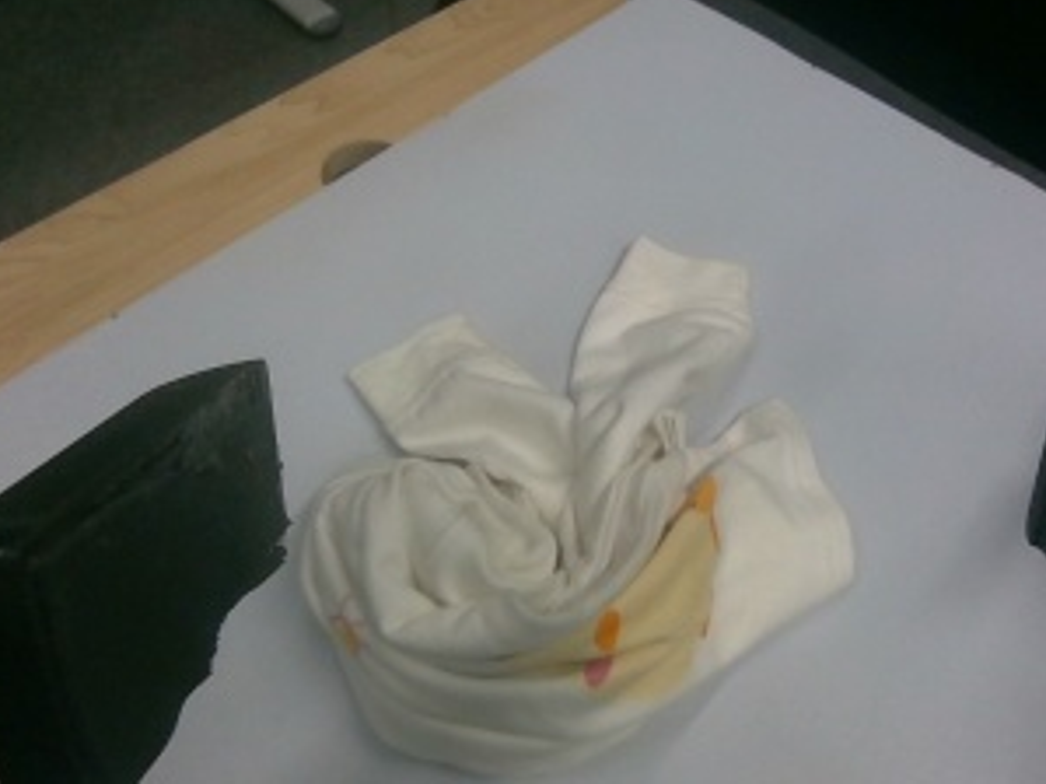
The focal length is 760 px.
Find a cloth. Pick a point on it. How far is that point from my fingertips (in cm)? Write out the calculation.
Where the fingertips would meet: pixel (649, 415), depth ≈ 11.4 cm
Cloth: pixel (550, 565), depth ≈ 24.5 cm
Ahead = object depth − fingertip depth = 24.5 − 11.4 = 13.1 cm
Right of the fingertips ≈ -2.0 cm
Down from the fingertips ≈ 5.7 cm
Straight-line distance = √(ahead² + right² + down²) = √(13.1² + (-2.0)² + 5.7²) = 14.4 cm
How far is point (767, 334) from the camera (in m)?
0.360
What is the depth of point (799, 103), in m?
0.455
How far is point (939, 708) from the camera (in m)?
0.274
